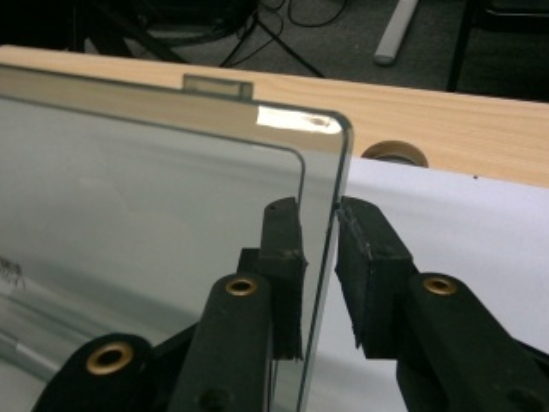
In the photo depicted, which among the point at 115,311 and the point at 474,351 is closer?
the point at 474,351

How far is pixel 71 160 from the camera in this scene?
191 millimetres

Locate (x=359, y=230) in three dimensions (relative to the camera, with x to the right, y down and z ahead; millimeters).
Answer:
(19, 6, 84)

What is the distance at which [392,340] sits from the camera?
0.076 meters

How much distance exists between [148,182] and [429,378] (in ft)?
0.477

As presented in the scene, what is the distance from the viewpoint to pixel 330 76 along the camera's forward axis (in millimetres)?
1287

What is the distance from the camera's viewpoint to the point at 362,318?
0.077 metres

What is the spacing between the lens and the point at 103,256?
19.5 cm

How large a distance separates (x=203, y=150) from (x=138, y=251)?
0.065 metres

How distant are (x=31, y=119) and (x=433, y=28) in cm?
144.8

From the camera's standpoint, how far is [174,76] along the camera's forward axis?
389 millimetres

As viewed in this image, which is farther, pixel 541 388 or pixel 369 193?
pixel 369 193

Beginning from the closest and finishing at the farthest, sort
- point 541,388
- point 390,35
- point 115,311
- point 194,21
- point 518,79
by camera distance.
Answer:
point 541,388 → point 115,311 → point 518,79 → point 390,35 → point 194,21

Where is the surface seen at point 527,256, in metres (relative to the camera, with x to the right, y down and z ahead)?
(0.135, 0.027, 0.193)

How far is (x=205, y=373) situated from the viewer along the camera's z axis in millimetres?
51

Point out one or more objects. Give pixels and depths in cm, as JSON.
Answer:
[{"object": "round fitting", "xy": [393, 153], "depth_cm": 27.9}, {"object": "lid", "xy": [136, 196], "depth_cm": 17.8}]

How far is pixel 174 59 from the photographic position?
134.3cm

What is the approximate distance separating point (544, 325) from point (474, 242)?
1.99 inches
